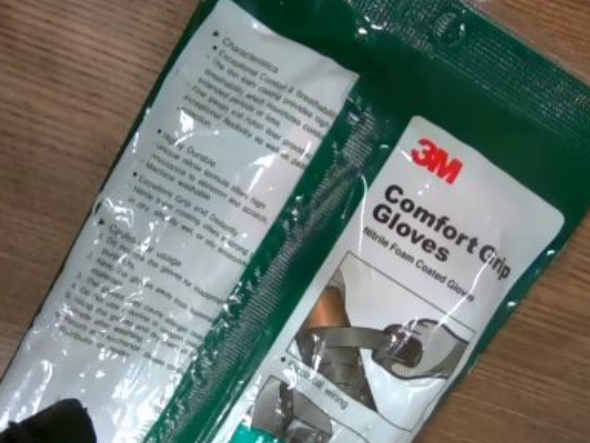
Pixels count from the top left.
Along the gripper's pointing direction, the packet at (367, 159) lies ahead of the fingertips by 8.0 centimetres.
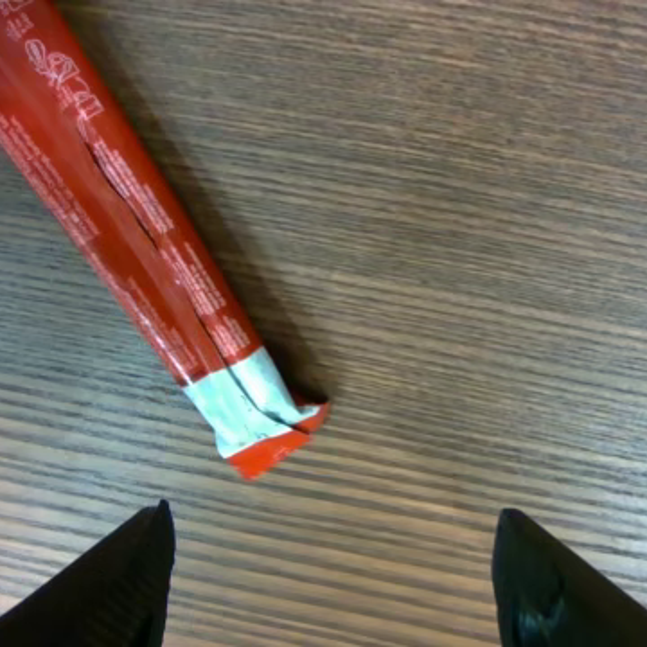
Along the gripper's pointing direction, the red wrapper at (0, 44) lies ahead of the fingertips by 5.5 centimetres.
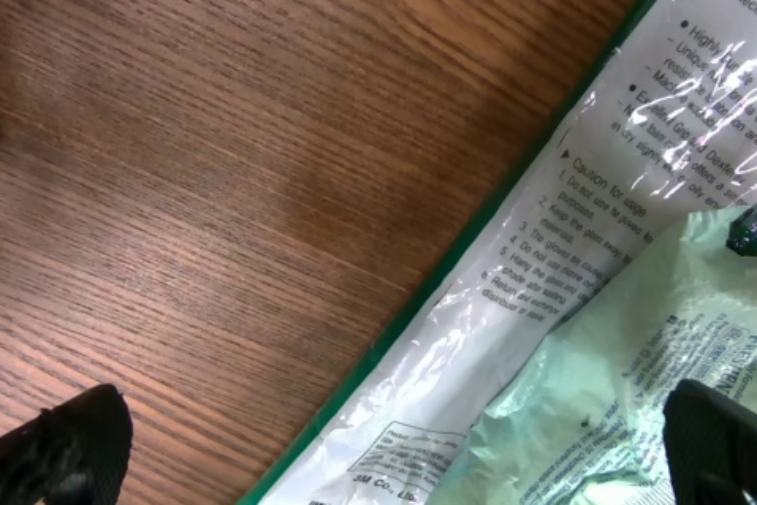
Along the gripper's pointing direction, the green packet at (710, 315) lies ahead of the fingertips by 0.8 centimetres.
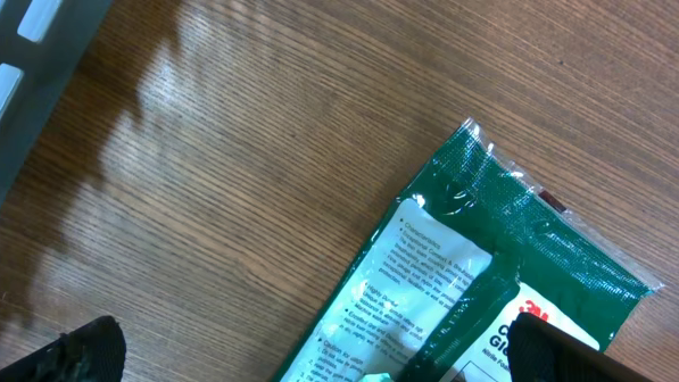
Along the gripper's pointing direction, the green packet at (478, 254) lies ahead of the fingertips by 7.8 centimetres.
